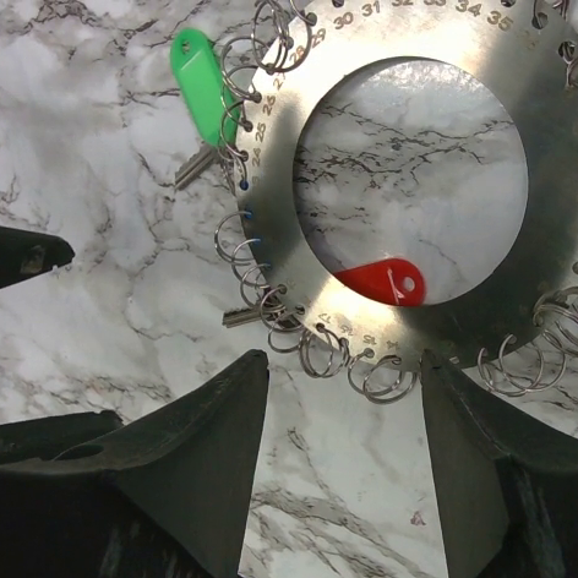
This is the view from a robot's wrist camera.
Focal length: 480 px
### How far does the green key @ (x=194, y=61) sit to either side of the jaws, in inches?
From here, 2.5 inches left.

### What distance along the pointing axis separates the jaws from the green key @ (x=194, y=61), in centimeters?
About 12.1 centimeters.

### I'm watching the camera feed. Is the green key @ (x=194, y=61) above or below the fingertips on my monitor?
In the 2D image, the green key @ (x=194, y=61) is above the fingertips.

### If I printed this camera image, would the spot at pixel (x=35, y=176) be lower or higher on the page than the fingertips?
In the camera image, the spot at pixel (x=35, y=176) appears higher than the fingertips.

